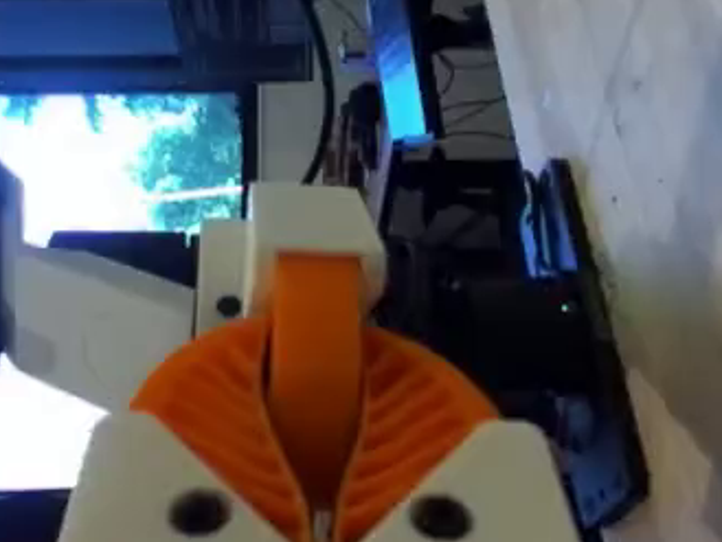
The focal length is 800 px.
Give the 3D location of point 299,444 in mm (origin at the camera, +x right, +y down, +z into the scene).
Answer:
(-11, 30, 139)

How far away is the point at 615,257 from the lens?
41.1 centimetres

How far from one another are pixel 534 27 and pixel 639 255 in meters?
0.205

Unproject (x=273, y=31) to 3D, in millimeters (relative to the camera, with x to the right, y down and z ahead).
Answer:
(-225, -606, 2036)

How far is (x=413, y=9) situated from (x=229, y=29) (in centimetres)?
111.6

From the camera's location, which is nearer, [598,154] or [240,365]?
[240,365]

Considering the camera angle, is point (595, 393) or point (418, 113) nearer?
point (595, 393)

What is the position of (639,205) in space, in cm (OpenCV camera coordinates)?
(12.8, -3.0, 38.5)

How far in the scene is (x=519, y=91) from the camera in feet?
1.841

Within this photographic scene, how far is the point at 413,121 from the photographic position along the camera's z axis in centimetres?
107.9

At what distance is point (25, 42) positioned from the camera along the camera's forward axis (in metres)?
3.317

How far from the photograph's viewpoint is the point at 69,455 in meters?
2.466

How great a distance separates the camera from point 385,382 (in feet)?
0.475

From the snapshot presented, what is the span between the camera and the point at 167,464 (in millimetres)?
117

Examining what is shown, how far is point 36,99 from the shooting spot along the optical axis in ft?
11.017

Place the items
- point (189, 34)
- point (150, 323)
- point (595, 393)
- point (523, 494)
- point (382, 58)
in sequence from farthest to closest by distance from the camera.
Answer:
point (189, 34)
point (382, 58)
point (595, 393)
point (150, 323)
point (523, 494)

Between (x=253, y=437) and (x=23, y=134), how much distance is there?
3.544 meters

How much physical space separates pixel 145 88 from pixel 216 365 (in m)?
3.392

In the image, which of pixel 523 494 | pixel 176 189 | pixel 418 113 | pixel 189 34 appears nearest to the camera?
pixel 523 494

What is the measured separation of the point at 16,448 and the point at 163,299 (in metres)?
2.466

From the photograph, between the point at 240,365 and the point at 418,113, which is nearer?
the point at 240,365

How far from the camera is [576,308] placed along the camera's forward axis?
42.8 centimetres

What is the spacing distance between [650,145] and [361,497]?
296 millimetres
